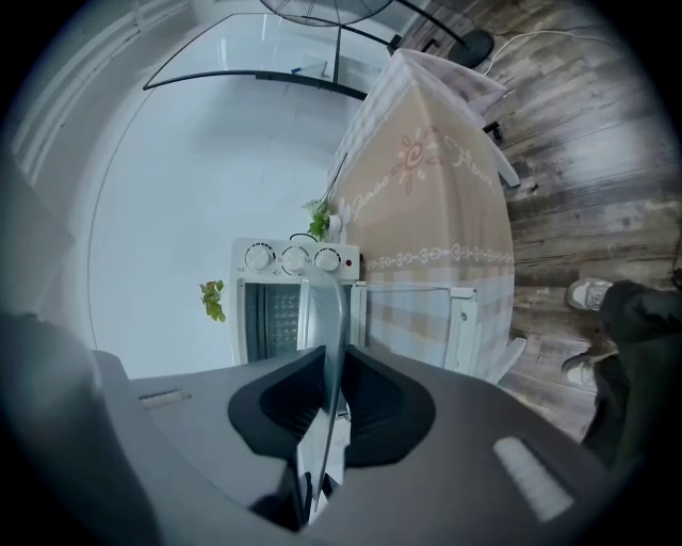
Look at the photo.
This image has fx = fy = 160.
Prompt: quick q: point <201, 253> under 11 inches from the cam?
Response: no

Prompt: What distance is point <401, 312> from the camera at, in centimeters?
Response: 23.5 centimeters

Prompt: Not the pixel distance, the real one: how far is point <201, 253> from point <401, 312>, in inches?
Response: 29.3 inches

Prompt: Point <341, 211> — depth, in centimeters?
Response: 51.8 centimeters

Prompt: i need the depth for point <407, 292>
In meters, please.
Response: 0.226 meters

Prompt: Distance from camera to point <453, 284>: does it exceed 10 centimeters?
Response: yes

